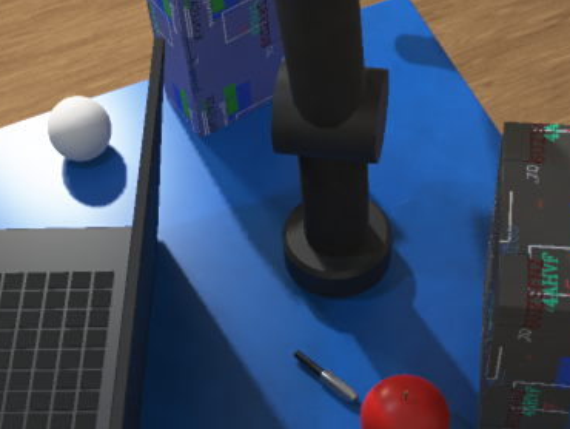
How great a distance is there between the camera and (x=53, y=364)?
96.7 centimetres

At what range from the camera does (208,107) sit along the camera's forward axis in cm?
109.7

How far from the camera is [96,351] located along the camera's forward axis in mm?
973

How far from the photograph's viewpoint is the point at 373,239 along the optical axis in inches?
39.19

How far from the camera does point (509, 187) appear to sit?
0.814m
